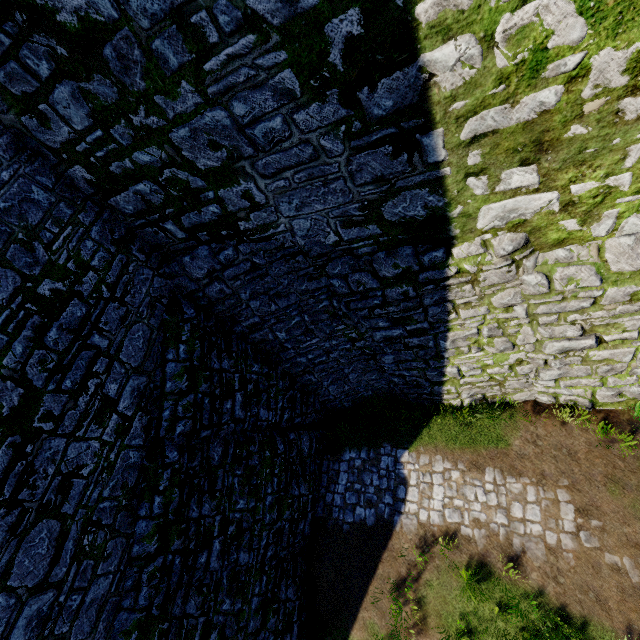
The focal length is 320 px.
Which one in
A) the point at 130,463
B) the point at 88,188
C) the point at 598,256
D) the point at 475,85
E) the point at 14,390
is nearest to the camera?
the point at 475,85

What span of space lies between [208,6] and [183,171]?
231 cm

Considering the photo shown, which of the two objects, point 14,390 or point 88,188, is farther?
point 88,188

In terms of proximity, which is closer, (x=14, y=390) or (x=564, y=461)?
(x=14, y=390)

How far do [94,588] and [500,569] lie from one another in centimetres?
827

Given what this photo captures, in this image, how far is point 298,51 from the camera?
3518mm

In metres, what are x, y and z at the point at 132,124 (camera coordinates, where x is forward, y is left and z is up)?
(4.59, 2.69, 2.80)

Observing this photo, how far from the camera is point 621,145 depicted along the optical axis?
3.84m

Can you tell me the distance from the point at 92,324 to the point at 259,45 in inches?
205

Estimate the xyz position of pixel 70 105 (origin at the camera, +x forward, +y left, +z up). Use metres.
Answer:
(4.48, 3.49, 3.00)

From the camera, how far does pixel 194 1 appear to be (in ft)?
10.8

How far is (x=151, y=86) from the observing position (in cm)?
409

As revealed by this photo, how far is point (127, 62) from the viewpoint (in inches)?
153

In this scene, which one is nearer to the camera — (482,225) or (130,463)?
(482,225)

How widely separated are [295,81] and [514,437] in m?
9.22

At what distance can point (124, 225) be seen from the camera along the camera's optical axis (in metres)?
6.55

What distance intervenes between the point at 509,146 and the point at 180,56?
13.6ft

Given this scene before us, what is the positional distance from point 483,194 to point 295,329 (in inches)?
199

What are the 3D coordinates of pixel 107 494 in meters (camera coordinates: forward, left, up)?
(5.81, 3.86, -3.17)

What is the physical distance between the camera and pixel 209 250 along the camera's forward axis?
265 inches

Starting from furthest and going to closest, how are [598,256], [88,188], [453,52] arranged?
1. [88,188]
2. [598,256]
3. [453,52]

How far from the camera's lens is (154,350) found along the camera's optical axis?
688 centimetres

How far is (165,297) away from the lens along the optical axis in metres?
7.24
